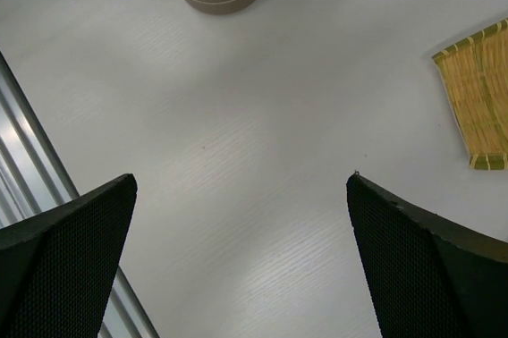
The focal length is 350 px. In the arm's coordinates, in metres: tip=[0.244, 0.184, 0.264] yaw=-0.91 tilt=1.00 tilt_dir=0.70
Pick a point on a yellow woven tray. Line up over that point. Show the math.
Yellow woven tray: at (486, 69)
Spot straight below the gripper: (255, 178)
Gap right in the image ≈ 0.248 m
Gap up in the image ≈ 0.117 m
Image right, in the arm's axes = (cos(yaw), sin(yaw)) = (cos(-0.91), sin(-0.91)) = (0.614, -0.790)
Image up, in the arm's axes = (-sin(yaw), cos(yaw)) = (0.790, 0.614)
Move = gap right · image right + gap up · image up = 0.248 · (0.614, -0.790) + 0.117 · (0.790, 0.614) = (0.245, -0.124) m
New position = tip + move = (0.244, 0.184) + (0.245, -0.124) = (0.489, 0.060) m
Length of the move = √(0.245² + (-0.124)²) = 0.275 m
Lined up before the move (within 0.02 m)? 0.275 ≥ 0.02, so no
